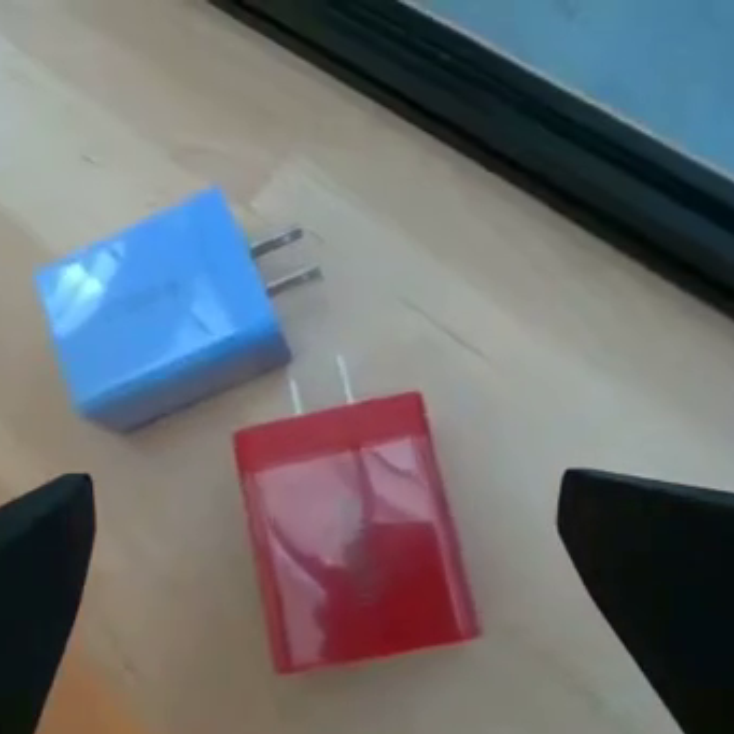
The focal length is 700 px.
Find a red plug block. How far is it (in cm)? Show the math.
Location: (354, 528)
Edge pixels: (331, 407), (378, 657)
Span in the image = sqrt((378 - 331)^2 + (657 - 407)^2) = 254 px
True span: about 5.5 cm
Depth = focal length * true span / span in the image = 700 * 5.5 / 254 = 15.2 cm
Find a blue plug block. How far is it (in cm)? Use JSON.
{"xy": [160, 308], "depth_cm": 17.8}
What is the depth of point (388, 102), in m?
0.211
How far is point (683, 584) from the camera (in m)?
0.081
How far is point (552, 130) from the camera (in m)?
0.188
